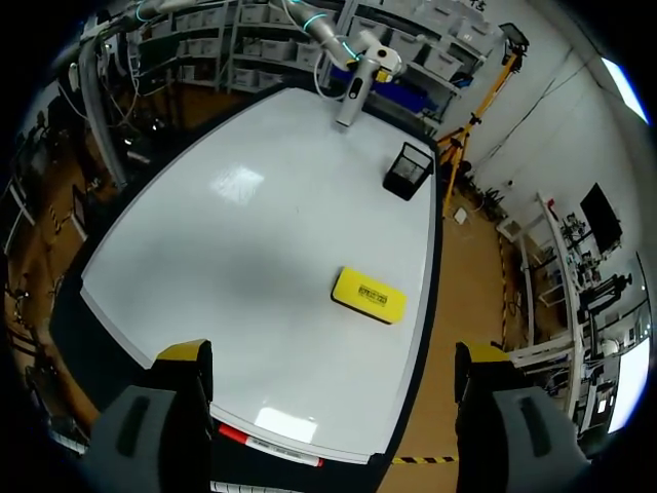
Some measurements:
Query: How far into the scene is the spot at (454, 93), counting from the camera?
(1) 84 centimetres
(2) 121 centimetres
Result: 2
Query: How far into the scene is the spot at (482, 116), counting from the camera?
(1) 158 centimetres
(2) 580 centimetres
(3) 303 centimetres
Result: 1
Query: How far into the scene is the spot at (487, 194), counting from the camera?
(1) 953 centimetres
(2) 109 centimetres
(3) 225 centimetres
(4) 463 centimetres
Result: 3
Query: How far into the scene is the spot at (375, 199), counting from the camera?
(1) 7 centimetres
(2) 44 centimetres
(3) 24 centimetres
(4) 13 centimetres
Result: 2
